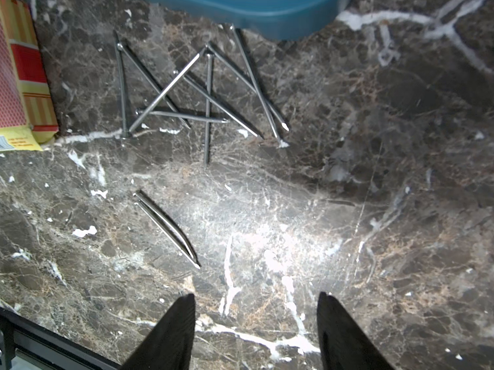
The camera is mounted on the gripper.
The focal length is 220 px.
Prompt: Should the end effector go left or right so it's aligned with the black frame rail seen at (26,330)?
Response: Left.

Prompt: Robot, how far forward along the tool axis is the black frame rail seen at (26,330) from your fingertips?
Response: 10 cm.

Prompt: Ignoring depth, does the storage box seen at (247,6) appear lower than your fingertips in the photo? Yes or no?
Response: No.

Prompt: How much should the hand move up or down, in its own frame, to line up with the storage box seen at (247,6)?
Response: Up by 10 cm.

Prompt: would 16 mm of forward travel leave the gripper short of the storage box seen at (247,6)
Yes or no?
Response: Yes.

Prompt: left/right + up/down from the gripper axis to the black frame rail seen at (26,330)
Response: Left by 28 cm, then down by 19 cm.

